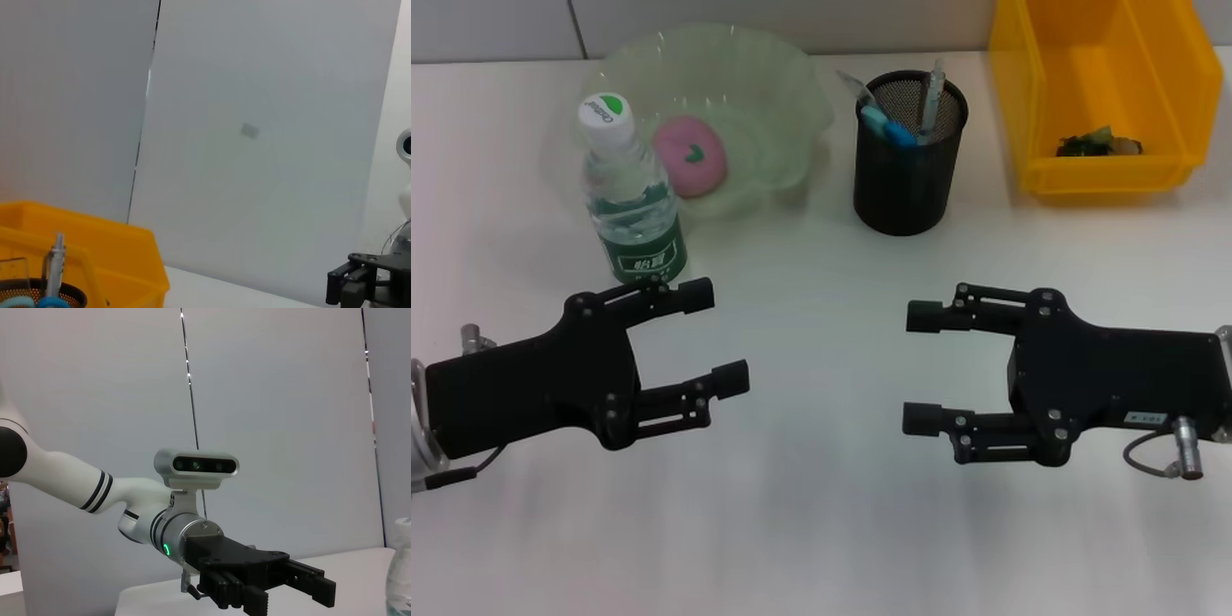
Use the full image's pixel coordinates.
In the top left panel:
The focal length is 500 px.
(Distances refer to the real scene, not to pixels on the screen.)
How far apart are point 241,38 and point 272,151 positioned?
197 millimetres

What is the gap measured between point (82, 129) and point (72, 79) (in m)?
0.079

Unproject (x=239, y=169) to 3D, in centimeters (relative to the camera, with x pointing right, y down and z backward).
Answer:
(5.9, 2.8, -85.9)

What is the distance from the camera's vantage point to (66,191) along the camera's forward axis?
2.399ft

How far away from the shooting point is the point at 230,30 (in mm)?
863

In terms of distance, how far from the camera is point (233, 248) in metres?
0.863

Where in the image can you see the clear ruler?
[3, 279]

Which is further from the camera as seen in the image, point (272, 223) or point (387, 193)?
point (387, 193)

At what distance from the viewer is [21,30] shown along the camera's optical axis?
23.51 inches

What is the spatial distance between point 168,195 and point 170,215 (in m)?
0.036

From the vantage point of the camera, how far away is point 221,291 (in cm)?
79.9

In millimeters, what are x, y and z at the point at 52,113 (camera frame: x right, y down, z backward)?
(-203, -54, -673)

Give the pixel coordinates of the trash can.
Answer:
[68,260]

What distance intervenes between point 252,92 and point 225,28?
0.120 m

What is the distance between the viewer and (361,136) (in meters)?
0.803

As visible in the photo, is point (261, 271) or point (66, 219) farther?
point (261, 271)

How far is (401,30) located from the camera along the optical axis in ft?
8.079

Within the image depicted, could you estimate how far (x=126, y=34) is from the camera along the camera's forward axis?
0.815 meters

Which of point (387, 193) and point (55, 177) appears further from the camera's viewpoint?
point (387, 193)
